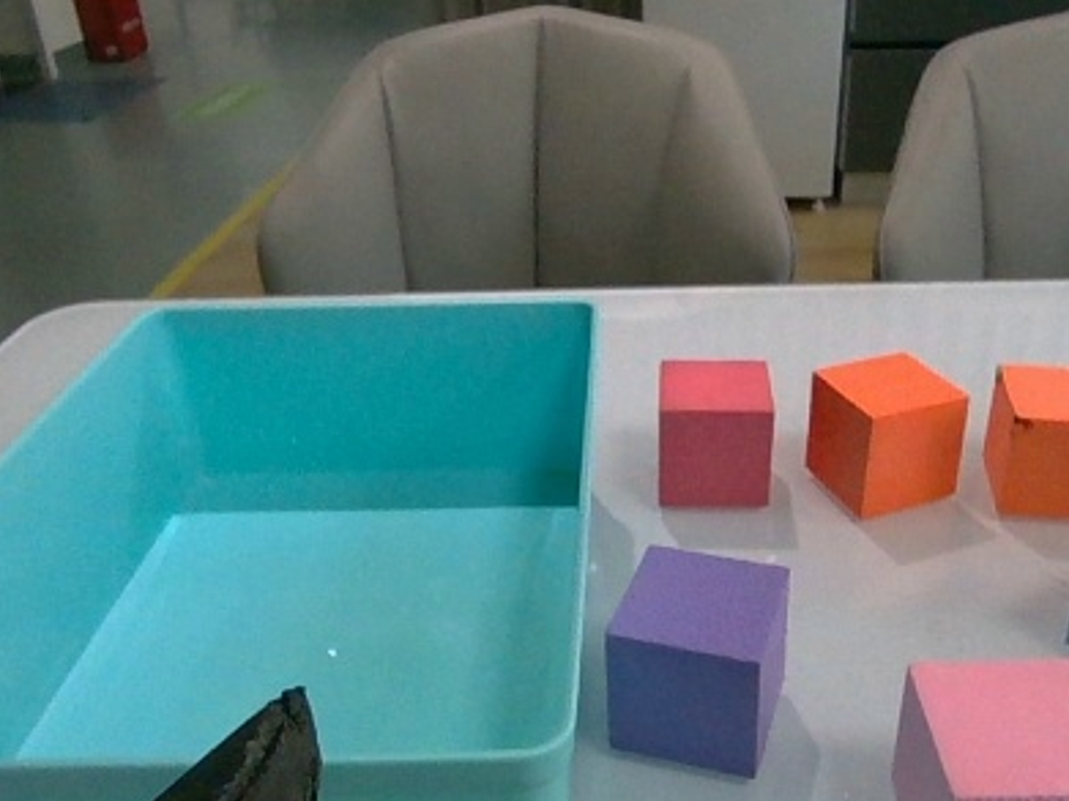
Thinking about the block seen at x=1012, y=777, would the pink cube seen at x=717, y=405 need to go farther away from the camera or closer to the camera to end up in the same spot?
Closer.
Toward which side of the frame must the block seen at x=1012, y=777 be moved to get to the pink cube seen at x=717, y=405? Say left or right.
Left.
In the image, going from the block seen at x=1012, y=777 to the pink cube seen at x=717, y=405, is the direction up or down?
Up.
Is the pink cube seen at x=717, y=405 more than 3 cm wide? Yes or no?
Yes.
